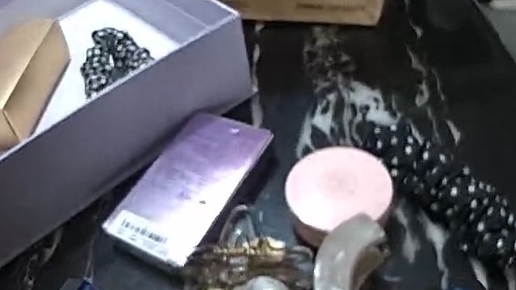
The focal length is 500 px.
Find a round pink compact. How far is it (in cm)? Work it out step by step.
Pixel: (339, 193)
Edge pixels: (289, 209), (389, 173)
Size in pixels = √((389 − 289)² + (209 − 173)²) = 106 px
Physical size ≈ 5.0 cm
Depth = focal length × physical size / size in pixels = 500 × 5.0 / 106 = 23.6 cm
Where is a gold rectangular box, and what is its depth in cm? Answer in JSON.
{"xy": [14, 83], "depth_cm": 28.6}
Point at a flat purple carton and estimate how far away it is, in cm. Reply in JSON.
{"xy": [188, 186], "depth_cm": 24.6}
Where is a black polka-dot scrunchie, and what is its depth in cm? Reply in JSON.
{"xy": [456, 196], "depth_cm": 22.0}
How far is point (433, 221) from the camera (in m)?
0.24
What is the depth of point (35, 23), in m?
0.33
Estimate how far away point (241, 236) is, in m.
0.24
